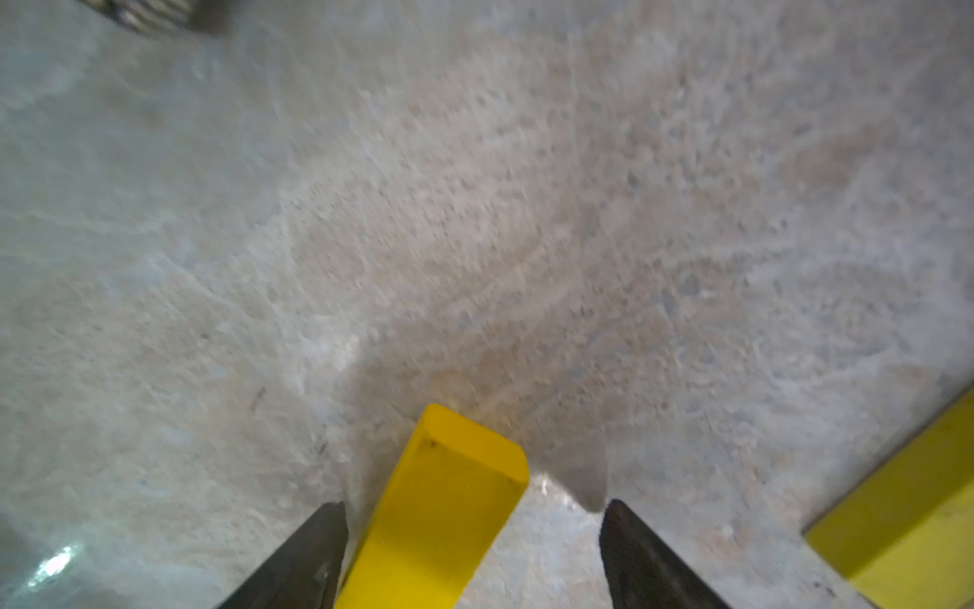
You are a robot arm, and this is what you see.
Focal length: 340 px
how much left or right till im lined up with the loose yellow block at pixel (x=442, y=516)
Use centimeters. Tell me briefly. Something like 0.7 cm to the left.
